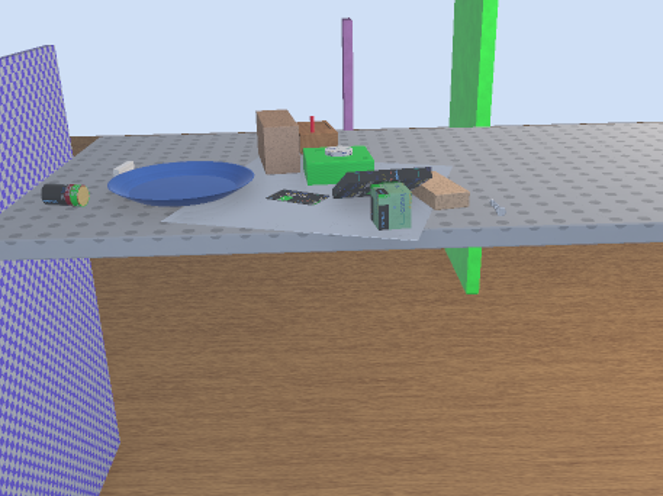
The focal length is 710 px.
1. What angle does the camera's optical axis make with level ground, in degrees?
21 deg
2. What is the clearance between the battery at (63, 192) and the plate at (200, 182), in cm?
2.8 centimeters
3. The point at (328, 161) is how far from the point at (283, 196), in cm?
10.5 centimeters
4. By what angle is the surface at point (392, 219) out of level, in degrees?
90 deg
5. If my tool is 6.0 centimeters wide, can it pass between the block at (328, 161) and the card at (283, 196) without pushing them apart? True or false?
false
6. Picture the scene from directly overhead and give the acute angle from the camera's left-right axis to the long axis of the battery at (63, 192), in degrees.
13 deg
